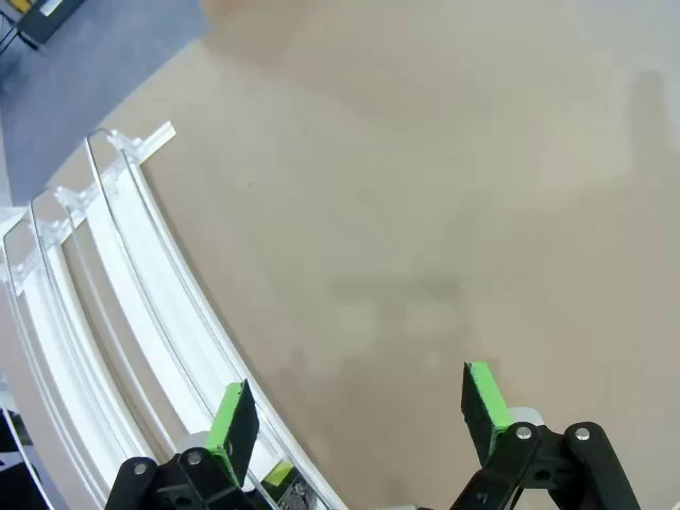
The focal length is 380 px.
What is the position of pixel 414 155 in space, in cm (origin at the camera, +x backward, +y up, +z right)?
(-25.4, 8.2, 4.6)

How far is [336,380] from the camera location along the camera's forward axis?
0.243m

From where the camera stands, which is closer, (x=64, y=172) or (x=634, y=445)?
(x=634, y=445)

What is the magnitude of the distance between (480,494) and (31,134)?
540 mm

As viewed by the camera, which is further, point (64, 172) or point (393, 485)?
point (64, 172)

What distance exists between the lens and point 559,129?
0.242m

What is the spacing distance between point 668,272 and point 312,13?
0.361 meters

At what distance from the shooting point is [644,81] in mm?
236

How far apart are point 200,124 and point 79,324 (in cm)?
19.8

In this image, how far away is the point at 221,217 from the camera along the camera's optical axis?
26.8cm

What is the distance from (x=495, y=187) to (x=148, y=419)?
0.307m

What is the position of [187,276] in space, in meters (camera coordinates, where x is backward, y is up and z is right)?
(-0.260, -0.002, -0.115)

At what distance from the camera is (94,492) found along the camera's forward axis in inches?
10.11

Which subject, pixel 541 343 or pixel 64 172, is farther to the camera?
pixel 64 172

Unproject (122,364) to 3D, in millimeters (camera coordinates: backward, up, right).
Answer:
(-264, -72, -179)

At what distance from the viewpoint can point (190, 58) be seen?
0.964 ft

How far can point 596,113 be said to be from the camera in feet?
0.786

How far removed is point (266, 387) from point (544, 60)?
330 millimetres

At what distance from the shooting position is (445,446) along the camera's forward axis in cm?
22.9

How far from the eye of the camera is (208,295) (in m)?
0.261

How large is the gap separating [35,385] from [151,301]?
0.182 m
